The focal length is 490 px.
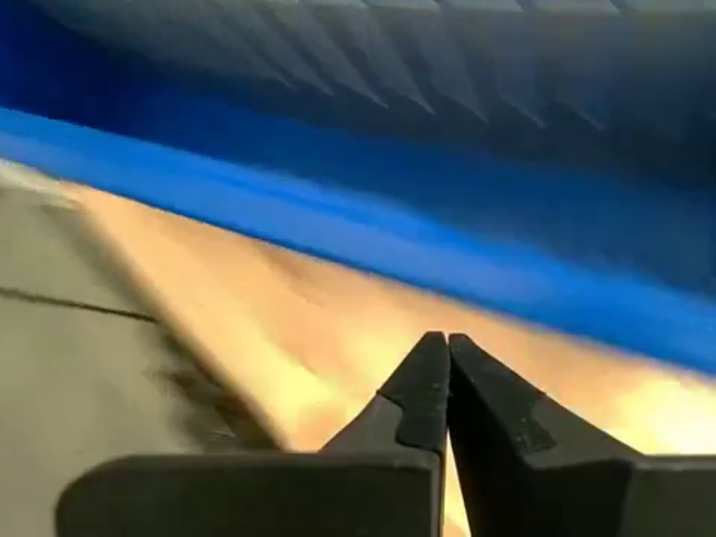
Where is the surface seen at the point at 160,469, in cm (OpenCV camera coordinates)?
(-1.4, 1.4, 3.6)

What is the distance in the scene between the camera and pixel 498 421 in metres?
0.06

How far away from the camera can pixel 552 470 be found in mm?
48

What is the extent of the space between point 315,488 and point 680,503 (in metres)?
0.03

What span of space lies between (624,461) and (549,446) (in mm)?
24

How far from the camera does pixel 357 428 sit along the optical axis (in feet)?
0.21

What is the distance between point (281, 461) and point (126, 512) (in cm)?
1.2

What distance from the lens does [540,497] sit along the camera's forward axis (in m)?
0.05

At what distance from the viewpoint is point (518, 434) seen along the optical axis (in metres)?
0.06

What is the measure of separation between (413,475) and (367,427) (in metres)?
0.03

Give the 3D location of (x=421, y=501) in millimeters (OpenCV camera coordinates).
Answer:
(5, 17, 35)

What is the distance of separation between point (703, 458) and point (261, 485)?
3.2 centimetres

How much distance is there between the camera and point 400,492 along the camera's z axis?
0.03m

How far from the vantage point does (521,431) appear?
6.1 cm

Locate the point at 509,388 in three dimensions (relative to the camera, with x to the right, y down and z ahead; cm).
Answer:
(2.4, 1.9, 7.4)

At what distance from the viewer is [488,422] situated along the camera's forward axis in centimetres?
6.8

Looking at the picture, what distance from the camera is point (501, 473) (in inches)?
2.48
